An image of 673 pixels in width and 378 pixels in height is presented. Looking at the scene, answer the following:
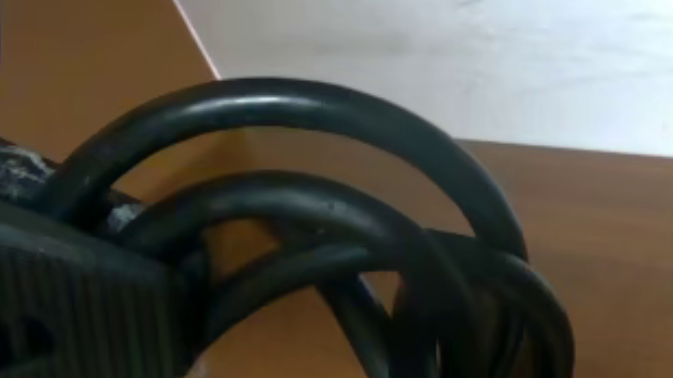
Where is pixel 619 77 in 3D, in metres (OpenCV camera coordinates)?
(0.264, -0.105, 0.630)

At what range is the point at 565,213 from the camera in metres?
0.641

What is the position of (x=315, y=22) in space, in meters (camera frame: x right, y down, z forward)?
(-0.022, -0.205, 0.894)

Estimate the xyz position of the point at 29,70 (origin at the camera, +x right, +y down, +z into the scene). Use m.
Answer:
(-0.380, -0.148, 0.959)

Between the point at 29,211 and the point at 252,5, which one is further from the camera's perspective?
the point at 252,5

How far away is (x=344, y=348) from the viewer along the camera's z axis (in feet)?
2.025

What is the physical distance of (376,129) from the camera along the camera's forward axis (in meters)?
0.087

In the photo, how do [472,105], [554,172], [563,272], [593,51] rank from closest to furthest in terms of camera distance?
[563,272]
[593,51]
[554,172]
[472,105]

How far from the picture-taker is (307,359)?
2.046ft

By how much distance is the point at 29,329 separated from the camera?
0.290ft

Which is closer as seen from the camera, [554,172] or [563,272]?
[563,272]

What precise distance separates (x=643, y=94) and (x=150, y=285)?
627 mm

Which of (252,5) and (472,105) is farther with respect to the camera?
(252,5)

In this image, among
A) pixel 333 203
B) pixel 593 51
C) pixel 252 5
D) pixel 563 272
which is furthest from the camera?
pixel 252 5

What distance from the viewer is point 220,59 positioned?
1.106 meters

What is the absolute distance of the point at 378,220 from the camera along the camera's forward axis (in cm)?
8.7

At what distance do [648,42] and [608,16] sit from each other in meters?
0.042

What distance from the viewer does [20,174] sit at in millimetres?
93

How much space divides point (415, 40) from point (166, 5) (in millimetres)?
452

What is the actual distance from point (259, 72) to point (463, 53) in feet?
1.271

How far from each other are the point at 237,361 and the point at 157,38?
581mm

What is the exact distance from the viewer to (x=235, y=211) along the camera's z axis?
0.086 metres

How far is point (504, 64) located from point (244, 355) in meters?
0.387
